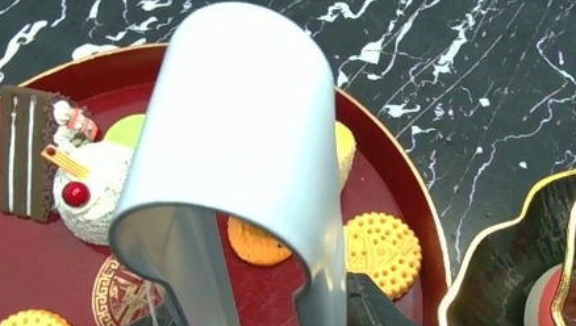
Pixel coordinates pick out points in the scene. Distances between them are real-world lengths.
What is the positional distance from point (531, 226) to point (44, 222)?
0.863ft

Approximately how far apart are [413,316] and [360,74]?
0.163 meters

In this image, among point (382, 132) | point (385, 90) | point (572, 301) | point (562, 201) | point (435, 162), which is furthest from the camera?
point (385, 90)

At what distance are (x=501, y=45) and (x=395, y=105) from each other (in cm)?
8.8

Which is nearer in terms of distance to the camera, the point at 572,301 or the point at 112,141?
the point at 572,301

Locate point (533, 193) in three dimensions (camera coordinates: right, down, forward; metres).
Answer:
(0.123, 0.016, 0.281)

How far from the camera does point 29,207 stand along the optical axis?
32.3 cm

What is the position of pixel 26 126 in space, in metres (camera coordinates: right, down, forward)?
(-0.142, -0.019, 0.317)

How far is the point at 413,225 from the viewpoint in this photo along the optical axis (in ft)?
0.997

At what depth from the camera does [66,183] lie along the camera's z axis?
28.8cm

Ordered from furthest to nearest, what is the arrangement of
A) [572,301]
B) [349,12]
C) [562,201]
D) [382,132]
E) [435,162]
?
[349,12]
[435,162]
[382,132]
[562,201]
[572,301]

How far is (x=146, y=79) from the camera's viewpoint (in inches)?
14.56

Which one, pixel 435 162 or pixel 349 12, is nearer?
pixel 435 162

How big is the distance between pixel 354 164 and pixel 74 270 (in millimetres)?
166

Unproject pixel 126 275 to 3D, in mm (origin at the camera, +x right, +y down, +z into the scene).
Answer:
(-86, 60, 304)

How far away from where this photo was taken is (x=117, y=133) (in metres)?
0.341

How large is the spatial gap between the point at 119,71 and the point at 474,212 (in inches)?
9.07

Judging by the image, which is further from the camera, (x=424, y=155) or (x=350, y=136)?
(x=424, y=155)

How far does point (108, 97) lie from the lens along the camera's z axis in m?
0.368

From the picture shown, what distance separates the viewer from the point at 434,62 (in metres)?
0.376

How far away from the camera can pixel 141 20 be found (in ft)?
1.336

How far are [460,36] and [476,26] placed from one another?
14 millimetres

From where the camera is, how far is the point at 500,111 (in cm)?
35.3
